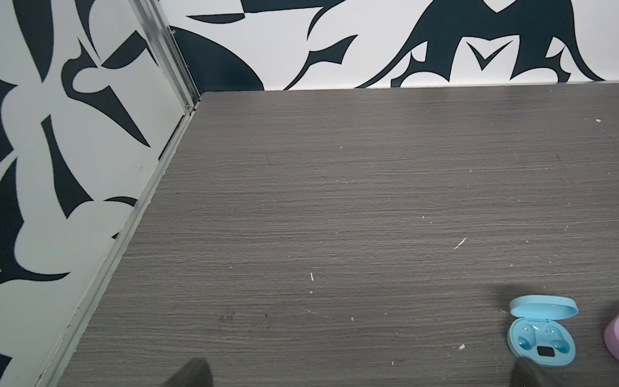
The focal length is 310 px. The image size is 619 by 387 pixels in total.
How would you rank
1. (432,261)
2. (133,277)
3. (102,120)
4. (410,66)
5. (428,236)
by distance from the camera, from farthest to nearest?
1. (410,66)
2. (102,120)
3. (133,277)
4. (428,236)
5. (432,261)

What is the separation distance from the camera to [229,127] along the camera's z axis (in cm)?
57.8

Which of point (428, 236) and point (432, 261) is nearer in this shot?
point (432, 261)

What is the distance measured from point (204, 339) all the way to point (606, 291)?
441 mm

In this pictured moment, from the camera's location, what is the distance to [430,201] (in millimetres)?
410

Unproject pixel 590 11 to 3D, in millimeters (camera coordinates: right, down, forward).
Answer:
(497, -303, 487)

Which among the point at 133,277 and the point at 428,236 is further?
the point at 133,277

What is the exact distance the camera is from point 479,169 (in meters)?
0.433

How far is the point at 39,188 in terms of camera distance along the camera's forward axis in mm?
408

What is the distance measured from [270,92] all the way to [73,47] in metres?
0.291

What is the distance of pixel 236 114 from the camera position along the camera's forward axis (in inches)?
23.74

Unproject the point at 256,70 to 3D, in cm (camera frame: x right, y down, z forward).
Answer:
(-9.8, -22.6, 63.4)

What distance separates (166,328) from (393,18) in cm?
55.5

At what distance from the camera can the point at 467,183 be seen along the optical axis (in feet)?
1.381

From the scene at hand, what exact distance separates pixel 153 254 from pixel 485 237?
42.1cm

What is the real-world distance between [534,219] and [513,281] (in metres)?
0.098

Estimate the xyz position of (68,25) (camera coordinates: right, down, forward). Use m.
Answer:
(-0.302, -0.200, 0.451)

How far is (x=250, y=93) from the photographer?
2.116ft

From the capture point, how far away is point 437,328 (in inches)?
11.99

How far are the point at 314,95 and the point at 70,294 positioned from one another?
46.7cm

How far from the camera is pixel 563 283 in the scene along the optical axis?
12.19 inches

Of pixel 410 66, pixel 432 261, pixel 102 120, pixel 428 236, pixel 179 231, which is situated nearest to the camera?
pixel 432 261

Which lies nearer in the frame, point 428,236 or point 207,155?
point 428,236
